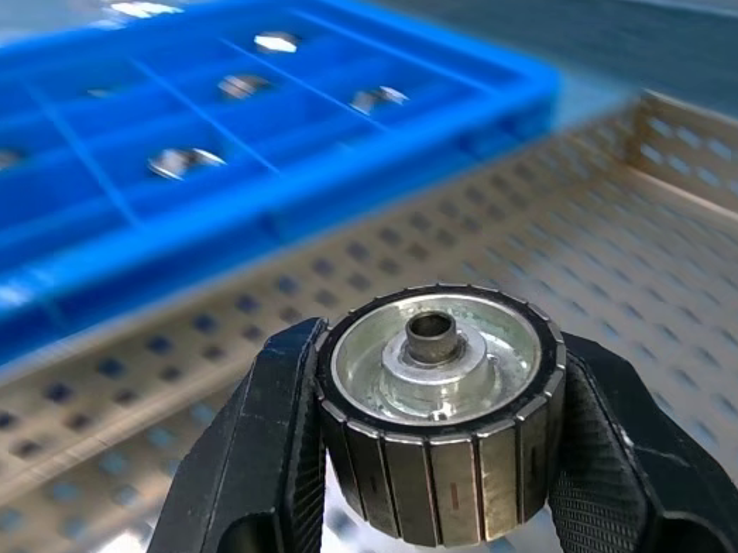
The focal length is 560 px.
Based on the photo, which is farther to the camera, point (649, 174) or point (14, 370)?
point (649, 174)

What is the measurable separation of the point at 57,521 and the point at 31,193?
0.144 metres

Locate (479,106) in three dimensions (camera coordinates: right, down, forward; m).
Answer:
(0.045, -0.071, 0.230)

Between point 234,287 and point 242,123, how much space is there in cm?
13.3

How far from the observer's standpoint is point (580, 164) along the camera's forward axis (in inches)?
10.84

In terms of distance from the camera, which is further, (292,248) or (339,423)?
(292,248)

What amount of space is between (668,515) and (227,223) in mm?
143

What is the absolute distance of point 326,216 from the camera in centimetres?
20.1

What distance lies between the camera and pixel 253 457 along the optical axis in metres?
0.061

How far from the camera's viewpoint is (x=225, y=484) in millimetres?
59

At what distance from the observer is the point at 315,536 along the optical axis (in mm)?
68

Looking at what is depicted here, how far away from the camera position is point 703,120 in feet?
0.870

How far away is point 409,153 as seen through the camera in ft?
0.683

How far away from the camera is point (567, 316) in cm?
20.8

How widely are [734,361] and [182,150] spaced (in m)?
0.243

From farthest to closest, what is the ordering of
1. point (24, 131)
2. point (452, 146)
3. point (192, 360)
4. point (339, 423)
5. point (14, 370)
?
point (24, 131) > point (452, 146) > point (192, 360) > point (14, 370) > point (339, 423)

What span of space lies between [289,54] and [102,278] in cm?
23.9

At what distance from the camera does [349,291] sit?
20.8cm

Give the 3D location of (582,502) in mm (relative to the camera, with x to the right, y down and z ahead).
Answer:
(27, 29, 70)

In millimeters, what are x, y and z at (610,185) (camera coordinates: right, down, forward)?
(118, -45, 272)

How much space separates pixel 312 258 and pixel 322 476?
11.9 cm

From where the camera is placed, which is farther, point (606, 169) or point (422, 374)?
point (606, 169)

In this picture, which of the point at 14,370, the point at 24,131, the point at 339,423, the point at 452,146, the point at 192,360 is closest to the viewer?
the point at 339,423
